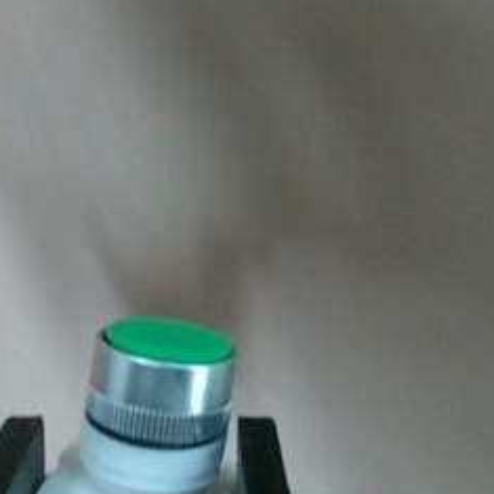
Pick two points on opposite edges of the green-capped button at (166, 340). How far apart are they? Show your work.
True size ≈ 2.5 cm
Edge pixels: (108, 340), (230, 340)
Size in pixels = 230 - 108 = 122 px
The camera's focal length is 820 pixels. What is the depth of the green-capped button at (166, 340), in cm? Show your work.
Depth = focal length * true size / size in pixels = 820 * 2.5 / 122 = 16.8 cm
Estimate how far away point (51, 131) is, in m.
0.248
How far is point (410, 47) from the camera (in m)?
0.244
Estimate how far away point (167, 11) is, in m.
0.245
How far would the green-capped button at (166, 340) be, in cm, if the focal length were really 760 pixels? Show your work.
Depth = focal length * true size / size in pixels = 760 * 2.5 / 122 = 15.6 cm
